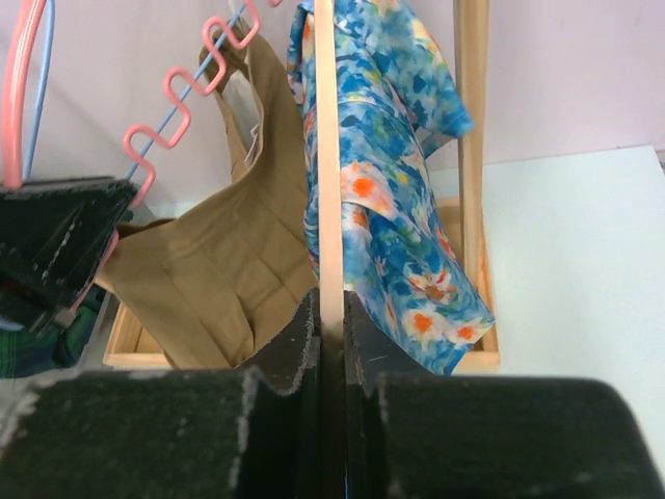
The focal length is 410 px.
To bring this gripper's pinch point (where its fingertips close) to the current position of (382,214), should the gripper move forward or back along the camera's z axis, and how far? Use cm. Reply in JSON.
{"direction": "forward", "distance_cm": 6.2}

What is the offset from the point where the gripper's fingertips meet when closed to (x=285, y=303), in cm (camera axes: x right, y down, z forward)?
(-6.2, 5.3, 38.3)

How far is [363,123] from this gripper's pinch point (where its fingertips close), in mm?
127

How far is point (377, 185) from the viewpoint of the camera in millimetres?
216

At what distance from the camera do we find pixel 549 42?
18.15 inches

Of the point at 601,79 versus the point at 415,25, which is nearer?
the point at 415,25

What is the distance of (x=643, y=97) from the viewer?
0.52 meters

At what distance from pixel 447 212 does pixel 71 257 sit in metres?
0.48

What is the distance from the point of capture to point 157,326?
1.237 ft

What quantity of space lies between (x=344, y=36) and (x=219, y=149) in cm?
43.1

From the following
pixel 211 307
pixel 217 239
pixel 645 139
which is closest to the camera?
pixel 217 239

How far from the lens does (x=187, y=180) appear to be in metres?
0.73

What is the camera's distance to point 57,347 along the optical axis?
0.69 metres

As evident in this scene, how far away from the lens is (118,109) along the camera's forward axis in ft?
1.93

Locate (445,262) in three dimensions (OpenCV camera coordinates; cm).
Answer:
(6.8, 0.8, 24.3)

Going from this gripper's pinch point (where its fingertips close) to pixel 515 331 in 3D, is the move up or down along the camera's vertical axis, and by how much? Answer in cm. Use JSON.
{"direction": "down", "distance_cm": 8.9}

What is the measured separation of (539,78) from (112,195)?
20.05 inches

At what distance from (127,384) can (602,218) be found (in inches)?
26.09

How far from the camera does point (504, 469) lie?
0.03 m

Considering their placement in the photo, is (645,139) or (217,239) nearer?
(217,239)

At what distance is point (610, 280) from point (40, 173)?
0.95 meters

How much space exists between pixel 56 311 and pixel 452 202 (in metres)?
0.50

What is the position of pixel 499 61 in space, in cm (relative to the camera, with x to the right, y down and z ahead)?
(20.3, -22.9, 48.6)

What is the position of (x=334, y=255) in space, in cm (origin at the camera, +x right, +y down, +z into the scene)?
(0.0, 0.2, 12.1)

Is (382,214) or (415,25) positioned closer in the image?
(382,214)

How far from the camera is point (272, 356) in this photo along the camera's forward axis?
0.09 meters

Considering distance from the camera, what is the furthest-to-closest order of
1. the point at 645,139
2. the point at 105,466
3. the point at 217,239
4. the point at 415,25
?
the point at 645,139, the point at 217,239, the point at 415,25, the point at 105,466
